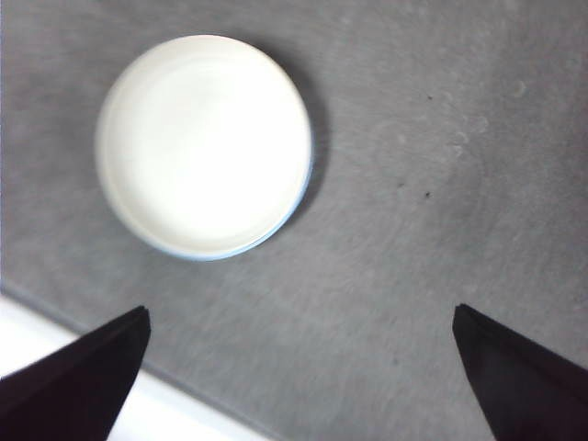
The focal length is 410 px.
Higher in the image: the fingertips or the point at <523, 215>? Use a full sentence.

The point at <523, 215> is higher in the image.

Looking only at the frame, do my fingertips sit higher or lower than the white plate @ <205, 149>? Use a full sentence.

The fingertips are lower in the frame.

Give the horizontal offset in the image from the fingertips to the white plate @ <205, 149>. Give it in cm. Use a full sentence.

For the fingers to line up with the white plate @ <205, 149>, the hand should shift 9.4 cm left.

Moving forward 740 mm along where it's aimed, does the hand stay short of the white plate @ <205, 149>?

no

